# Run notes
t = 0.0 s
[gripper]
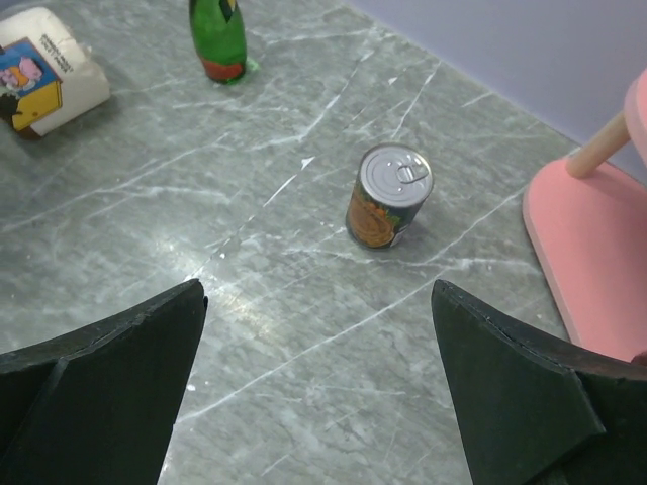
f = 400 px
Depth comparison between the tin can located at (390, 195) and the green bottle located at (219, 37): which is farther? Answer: green bottle
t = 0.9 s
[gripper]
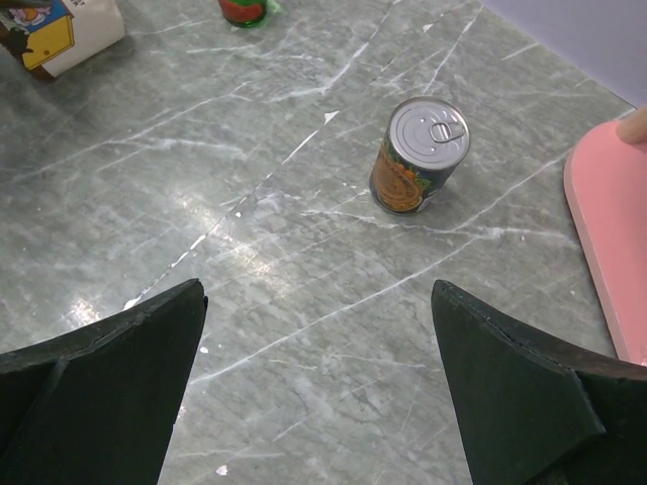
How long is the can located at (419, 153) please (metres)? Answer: 0.120
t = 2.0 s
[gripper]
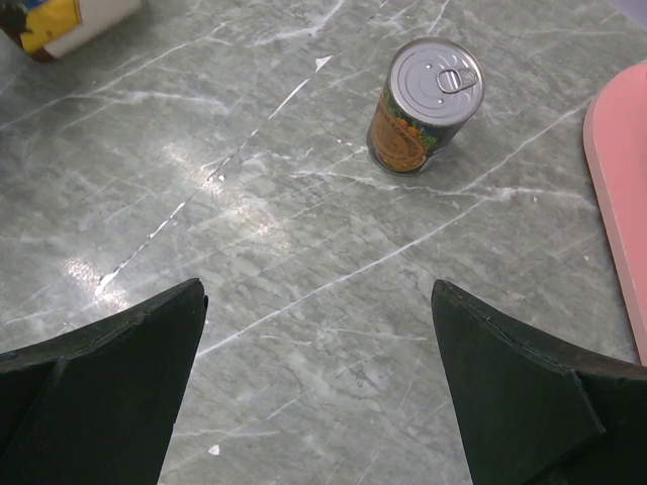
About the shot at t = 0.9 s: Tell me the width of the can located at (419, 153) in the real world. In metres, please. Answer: 0.068
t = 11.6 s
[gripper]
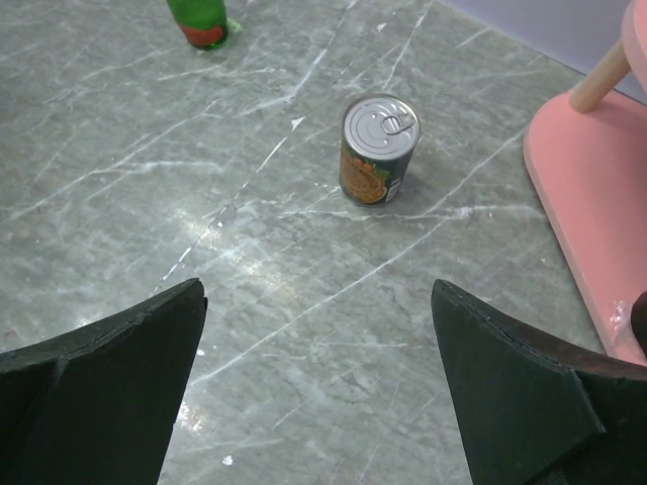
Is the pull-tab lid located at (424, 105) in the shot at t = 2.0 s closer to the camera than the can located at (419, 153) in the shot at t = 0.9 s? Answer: yes
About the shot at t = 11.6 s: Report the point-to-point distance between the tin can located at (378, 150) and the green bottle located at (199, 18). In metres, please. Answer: 0.308
